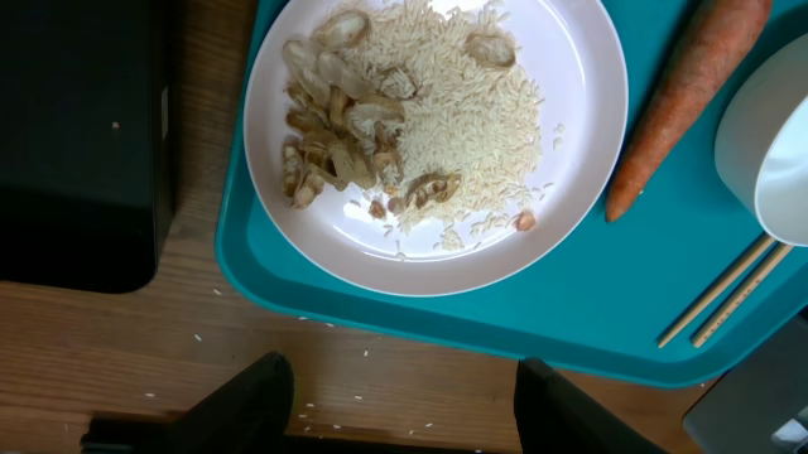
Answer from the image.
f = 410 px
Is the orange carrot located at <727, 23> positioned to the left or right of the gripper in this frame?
right
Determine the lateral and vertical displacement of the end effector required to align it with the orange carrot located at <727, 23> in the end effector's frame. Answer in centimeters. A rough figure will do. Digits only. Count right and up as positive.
+14, +7
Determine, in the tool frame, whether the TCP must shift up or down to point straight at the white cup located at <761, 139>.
up
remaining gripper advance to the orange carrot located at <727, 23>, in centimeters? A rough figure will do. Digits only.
13
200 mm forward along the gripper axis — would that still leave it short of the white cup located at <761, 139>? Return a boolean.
False
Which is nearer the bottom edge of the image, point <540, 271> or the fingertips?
The fingertips
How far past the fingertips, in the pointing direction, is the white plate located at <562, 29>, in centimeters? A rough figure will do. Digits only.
14
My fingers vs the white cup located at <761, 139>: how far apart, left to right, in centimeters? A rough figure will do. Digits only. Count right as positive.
+17
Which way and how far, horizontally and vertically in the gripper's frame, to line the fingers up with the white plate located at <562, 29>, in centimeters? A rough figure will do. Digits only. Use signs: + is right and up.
+7, +7
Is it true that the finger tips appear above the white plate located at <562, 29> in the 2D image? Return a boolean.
False
